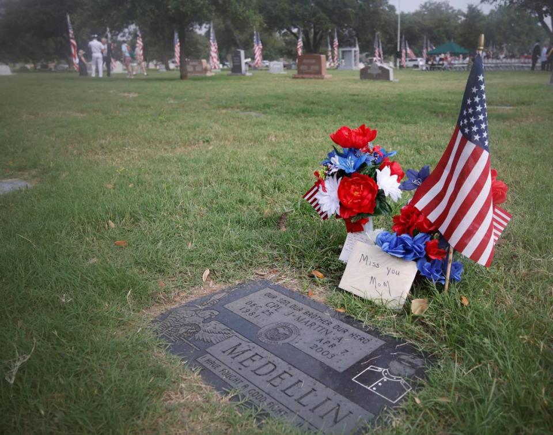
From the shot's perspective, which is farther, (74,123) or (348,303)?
(74,123)

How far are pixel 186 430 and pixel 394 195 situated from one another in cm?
165

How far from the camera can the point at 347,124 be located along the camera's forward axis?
7684mm

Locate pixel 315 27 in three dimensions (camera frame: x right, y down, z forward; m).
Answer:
(4.02, -19.38, 48.53)

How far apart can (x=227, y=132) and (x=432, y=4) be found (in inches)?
2625

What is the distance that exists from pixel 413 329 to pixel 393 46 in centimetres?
6700

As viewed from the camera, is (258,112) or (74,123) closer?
(74,123)

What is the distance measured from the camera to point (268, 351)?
7.08ft

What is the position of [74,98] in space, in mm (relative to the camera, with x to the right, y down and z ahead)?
(-5457, -3207, 12867)

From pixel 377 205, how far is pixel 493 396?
4.19ft

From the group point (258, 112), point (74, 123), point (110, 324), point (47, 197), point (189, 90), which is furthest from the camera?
point (189, 90)

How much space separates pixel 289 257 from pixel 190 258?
0.64 m

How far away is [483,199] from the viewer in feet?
7.52

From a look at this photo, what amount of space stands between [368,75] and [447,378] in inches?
911

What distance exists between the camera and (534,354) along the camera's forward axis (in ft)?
6.43

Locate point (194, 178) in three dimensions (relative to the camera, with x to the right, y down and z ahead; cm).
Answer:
(-80, -38, 463)

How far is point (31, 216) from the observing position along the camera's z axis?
3.60 m

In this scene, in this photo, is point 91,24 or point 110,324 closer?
point 110,324

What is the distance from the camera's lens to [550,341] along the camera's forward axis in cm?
210

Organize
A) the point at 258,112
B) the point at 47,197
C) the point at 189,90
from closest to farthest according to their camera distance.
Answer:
1. the point at 47,197
2. the point at 258,112
3. the point at 189,90

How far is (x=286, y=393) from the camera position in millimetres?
1876

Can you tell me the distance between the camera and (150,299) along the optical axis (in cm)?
260

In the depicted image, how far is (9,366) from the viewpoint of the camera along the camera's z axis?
197cm
